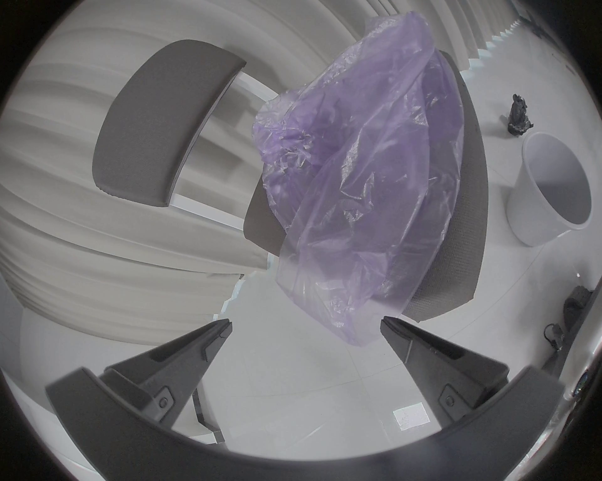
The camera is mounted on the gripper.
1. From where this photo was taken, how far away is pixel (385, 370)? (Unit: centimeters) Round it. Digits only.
40
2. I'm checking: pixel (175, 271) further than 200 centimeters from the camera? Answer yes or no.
No
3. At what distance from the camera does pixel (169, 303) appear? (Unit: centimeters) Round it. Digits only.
99
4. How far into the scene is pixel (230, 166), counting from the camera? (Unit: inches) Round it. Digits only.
20
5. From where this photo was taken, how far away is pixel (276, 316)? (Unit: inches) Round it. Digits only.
32
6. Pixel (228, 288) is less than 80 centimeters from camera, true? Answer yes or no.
No
